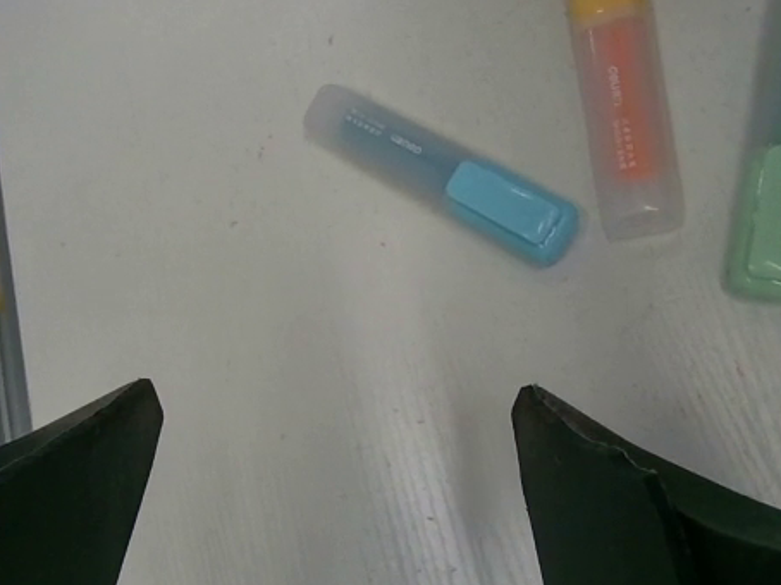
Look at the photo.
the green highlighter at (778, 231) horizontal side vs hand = right
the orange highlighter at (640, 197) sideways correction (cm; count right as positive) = +10
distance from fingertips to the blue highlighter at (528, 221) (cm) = 11
